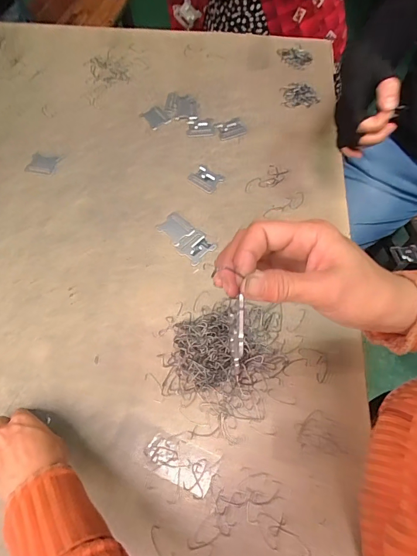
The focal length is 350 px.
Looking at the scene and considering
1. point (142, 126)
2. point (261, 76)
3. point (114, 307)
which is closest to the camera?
point (114, 307)

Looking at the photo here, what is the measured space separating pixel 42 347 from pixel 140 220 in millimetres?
236

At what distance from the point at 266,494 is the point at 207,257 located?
31.3cm

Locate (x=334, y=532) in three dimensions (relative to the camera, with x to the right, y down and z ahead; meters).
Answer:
(0.138, 0.279, 0.387)

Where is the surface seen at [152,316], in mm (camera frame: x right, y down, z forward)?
(-78, 54, 495)

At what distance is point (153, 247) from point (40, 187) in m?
0.226

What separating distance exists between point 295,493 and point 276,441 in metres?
0.056

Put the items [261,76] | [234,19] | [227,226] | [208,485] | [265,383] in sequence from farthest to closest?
[234,19] > [261,76] > [227,226] > [265,383] > [208,485]

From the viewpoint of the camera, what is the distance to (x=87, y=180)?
1.963 ft

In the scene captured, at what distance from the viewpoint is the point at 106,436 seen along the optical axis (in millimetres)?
427

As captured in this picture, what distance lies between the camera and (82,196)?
0.583 meters

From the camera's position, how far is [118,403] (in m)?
0.443

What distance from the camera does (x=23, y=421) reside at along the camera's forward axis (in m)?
0.358

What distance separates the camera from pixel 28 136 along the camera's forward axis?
0.649 m

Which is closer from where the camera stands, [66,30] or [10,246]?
[10,246]

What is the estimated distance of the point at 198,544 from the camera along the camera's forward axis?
382 millimetres

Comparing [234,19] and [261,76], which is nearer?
[261,76]

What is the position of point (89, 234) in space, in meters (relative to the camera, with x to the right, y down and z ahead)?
(-0.186, -0.068, 0.552)

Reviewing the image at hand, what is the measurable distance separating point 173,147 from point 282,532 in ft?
1.923

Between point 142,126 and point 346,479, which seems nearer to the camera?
point 346,479

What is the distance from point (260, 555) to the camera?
1.238 ft

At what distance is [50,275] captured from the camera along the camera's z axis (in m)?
0.521

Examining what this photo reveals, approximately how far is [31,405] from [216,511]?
0.257m
